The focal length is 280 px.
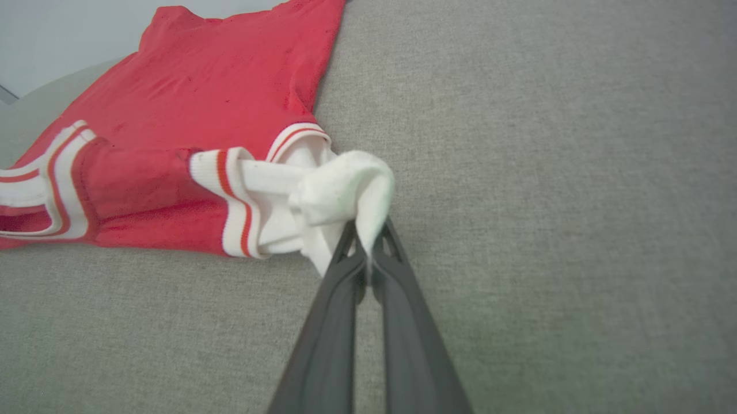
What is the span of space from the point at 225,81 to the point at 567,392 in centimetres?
32.0

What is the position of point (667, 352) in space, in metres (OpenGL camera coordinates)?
(0.119, -0.059, -0.104)

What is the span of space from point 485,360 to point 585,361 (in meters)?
0.039

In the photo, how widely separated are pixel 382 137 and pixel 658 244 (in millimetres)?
150

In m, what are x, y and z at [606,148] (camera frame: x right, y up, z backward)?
(0.131, 0.031, -0.150)

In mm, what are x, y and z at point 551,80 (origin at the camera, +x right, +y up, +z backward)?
(121, 82, -181)

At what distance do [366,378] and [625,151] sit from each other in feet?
0.582

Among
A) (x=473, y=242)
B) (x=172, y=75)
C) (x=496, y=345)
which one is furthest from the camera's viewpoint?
(x=172, y=75)

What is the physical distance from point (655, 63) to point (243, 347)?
30.5 cm

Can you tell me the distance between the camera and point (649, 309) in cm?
11.2

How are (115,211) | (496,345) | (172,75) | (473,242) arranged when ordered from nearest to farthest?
1. (496,345)
2. (473,242)
3. (115,211)
4. (172,75)

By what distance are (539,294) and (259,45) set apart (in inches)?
12.42

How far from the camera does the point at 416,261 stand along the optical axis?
140 mm

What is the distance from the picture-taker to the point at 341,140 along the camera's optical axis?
18.8 centimetres

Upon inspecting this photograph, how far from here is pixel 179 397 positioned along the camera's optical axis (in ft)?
0.451

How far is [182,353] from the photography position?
0.480ft

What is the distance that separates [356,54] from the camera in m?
0.239

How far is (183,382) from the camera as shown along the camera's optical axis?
0.140 meters

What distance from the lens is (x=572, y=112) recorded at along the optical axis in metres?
0.165

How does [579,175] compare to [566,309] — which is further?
[579,175]

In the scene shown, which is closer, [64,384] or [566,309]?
[566,309]

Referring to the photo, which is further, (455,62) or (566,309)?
(455,62)

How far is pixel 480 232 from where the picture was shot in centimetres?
14.1
